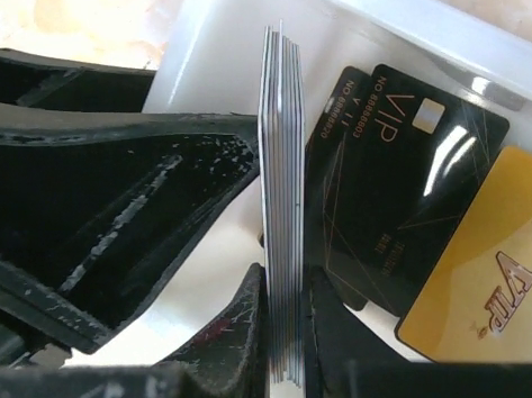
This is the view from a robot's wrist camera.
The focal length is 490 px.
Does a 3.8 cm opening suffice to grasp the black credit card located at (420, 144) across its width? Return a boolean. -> False
